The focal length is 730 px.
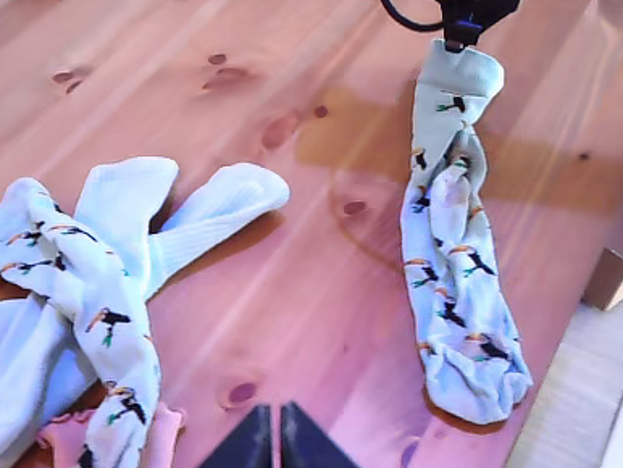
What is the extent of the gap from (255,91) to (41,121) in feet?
0.560

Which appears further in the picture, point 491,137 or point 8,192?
point 491,137

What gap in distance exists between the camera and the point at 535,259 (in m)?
0.475

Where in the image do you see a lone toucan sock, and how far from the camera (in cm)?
[455,252], 45.2 cm

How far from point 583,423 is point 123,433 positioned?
1171 mm

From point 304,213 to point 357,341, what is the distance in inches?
4.19

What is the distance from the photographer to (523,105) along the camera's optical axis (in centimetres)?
56.8

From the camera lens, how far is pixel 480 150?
1.657 feet

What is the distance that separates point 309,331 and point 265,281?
0.153 feet

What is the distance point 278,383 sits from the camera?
0.416 meters

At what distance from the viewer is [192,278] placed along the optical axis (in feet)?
1.523

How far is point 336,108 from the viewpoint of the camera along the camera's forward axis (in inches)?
22.41

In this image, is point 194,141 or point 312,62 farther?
point 312,62

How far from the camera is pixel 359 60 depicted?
0.606 meters

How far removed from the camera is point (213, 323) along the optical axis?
17.42 inches

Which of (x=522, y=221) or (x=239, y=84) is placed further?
(x=239, y=84)

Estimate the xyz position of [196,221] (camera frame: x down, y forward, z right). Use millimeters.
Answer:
(-8, 461, -74)

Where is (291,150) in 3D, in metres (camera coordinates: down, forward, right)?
(-0.061, 0.540, -0.015)
